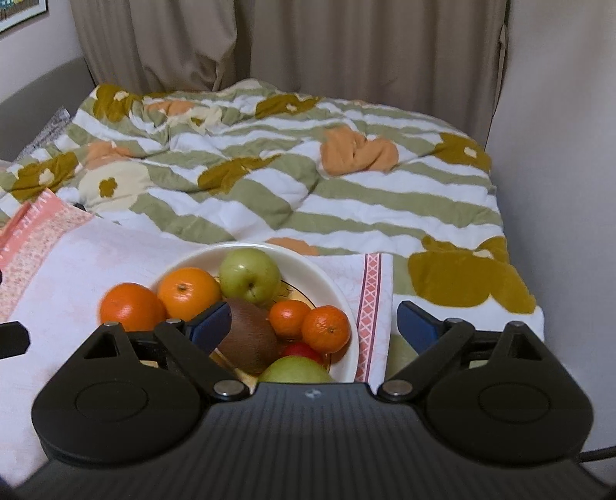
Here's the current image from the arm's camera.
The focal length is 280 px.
From the viewpoint of this shot, is the surface at (528, 75) under 30 cm away? Write 1 for yes and 0 for no.
0
Could you figure out which of the surface at (71, 181) and the surface at (319, 94) is farther away?
surface at (319, 94)
Depth order question: does the surface at (529, 260) come after the surface at (144, 134) going away from the camera? Write 1 for yes and 0 for no.
0
At what distance from the camera does the surface at (454, 225) appear in cm? Round it. Leave out the unit.
59
Give me the range from the camera to the surface at (235, 153). Use cm. Round it. Leave out the unit.
80
